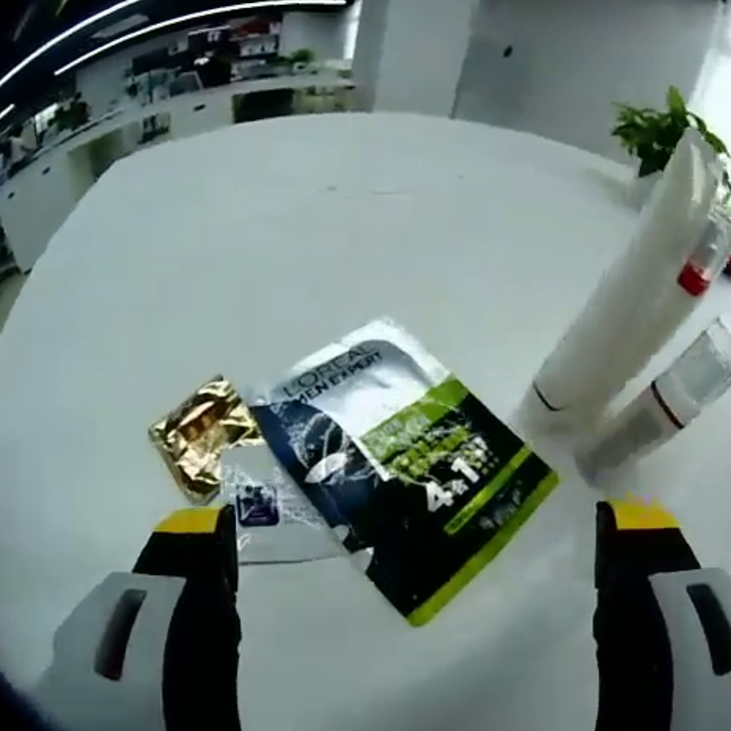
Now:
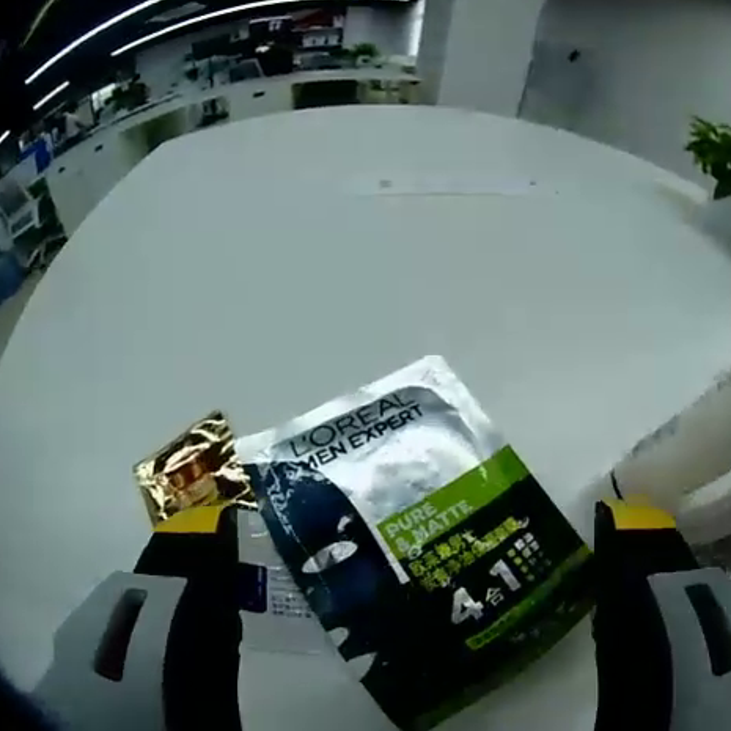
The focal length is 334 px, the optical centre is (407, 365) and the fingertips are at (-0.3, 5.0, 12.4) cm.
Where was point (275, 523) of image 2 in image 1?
[278, 447]
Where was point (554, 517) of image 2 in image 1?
[497, 426]
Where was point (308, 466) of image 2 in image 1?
[300, 402]
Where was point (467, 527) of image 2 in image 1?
[429, 435]
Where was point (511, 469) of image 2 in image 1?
[456, 391]
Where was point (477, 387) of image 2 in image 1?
[422, 336]
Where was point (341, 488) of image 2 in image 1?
[328, 414]
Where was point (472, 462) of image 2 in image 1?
[426, 388]
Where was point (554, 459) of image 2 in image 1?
[490, 384]
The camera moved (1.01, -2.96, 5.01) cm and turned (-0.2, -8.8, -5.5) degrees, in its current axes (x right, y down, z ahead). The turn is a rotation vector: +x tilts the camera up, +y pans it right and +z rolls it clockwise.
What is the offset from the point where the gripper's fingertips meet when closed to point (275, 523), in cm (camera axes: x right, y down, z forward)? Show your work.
In image 1: (278, 447)
Lens distortion: too large to triangulate
Estimated depth ≈ 12.3 cm
Right of the camera ≈ -5.7 cm
Down from the camera ≈ 6.7 cm
Offset = (right, down, depth) − fingertips = (-5.7, 6.7, 12.3) − (-0.3, 5.0, 12.4) = (-5.4, 1.7, -0.1) cm
If I closed now, would that point be between the fingertips? no
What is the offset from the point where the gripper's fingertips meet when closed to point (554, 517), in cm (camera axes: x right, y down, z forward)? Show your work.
In image 1: (497, 426)
Lens distortion: too large to triangulate
Estimated depth ≈ 13.4 cm
Right of the camera ≈ 6.9 cm
Down from the camera ≈ 7.2 cm
Offset = (right, down, depth) − fingertips = (6.9, 7.2, 13.4) − (-0.3, 5.0, 12.4) = (7.2, 2.2, 1.0) cm
If I closed now, would that point be between the fingertips? no
